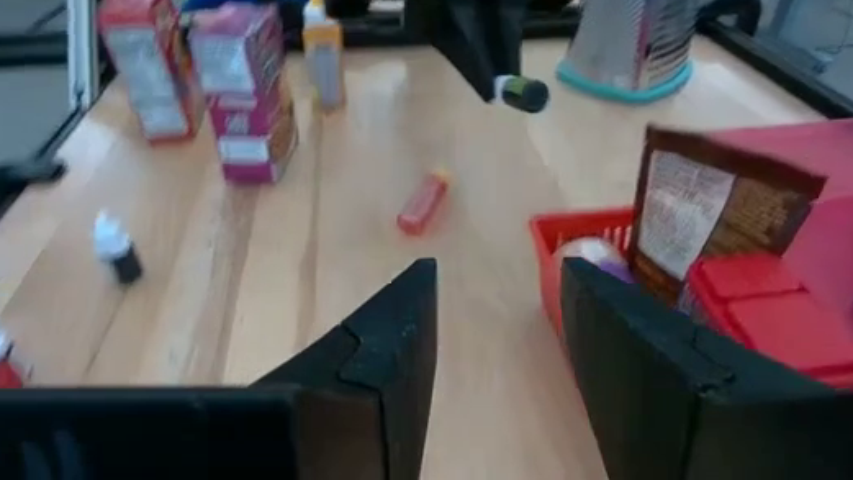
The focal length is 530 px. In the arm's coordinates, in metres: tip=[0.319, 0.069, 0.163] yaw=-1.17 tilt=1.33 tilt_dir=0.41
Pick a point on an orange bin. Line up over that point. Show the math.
Orange bin: pixel (565, 226)
Spot straight below the gripper: below the picture
Error right in the picture ≈ 0.054 m
Error up in the picture ≈ 0.162 m
Picture right, in the arm's axes = (cos(yaw), sin(yaw)) = (cos(-1.17), sin(-1.17)) = (0.390, -0.921)
Picture up, in the arm's axes = (-sin(yaw), cos(yaw)) = (0.921, 0.390)
Move = error right × picture right + error up × picture up = 0.054 × (0.390, -0.921) + 0.162 × (0.921, 0.390) = (0.170, 0.013) m
Goal = tip + move = (0.319, 0.069) + (0.170, 0.013) = (0.489, 0.082) m
Length of the move = √(0.170² + 0.013²) = 0.170 m
Lined up before the move (within 0.02 m)? 0.170 ≥ 0.02, so no
